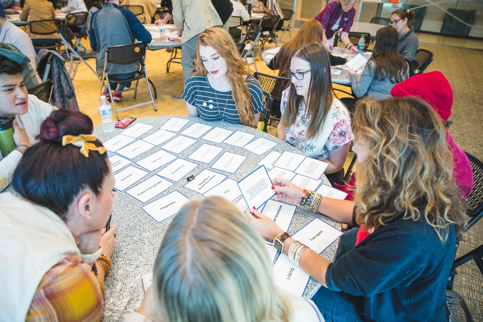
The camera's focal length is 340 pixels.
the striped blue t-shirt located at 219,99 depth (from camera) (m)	1.677
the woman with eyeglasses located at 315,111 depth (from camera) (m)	1.482
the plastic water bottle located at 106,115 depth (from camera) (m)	1.502
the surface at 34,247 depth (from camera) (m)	0.711
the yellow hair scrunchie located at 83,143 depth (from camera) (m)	0.794
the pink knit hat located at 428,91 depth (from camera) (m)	1.189
